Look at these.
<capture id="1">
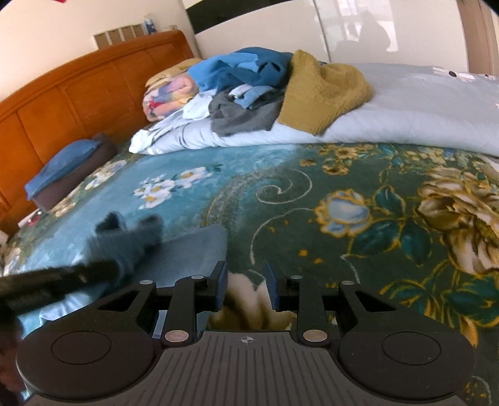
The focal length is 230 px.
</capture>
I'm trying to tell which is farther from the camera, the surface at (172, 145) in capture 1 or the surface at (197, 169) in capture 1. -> surface at (172, 145) in capture 1
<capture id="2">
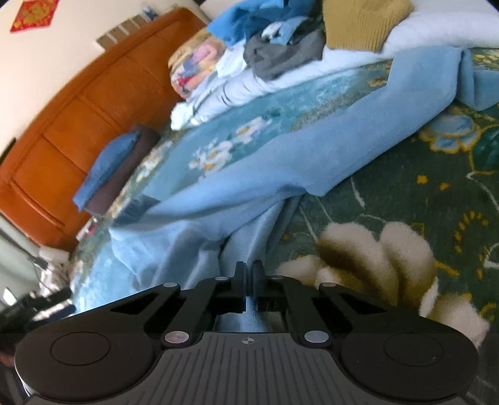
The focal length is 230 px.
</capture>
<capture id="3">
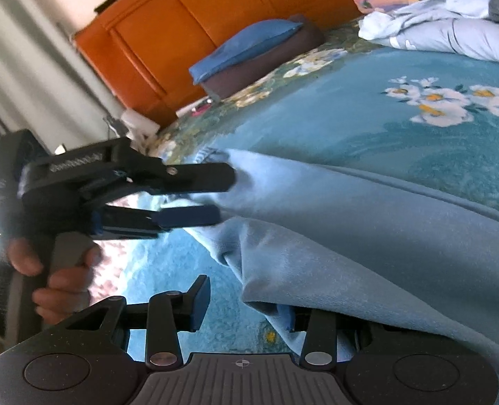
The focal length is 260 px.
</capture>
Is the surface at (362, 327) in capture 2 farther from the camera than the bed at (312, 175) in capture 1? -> No
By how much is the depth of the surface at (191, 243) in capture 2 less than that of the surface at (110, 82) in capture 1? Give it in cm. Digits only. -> 79.8
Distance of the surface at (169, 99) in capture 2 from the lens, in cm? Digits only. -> 121.1
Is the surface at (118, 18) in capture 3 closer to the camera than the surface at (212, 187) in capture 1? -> No
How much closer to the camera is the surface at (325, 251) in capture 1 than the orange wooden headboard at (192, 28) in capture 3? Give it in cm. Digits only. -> 60.3
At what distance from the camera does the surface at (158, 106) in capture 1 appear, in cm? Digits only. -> 114.3
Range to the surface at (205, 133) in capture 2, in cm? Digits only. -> 58.7
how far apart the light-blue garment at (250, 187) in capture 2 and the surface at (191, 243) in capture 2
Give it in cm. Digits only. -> 7.4
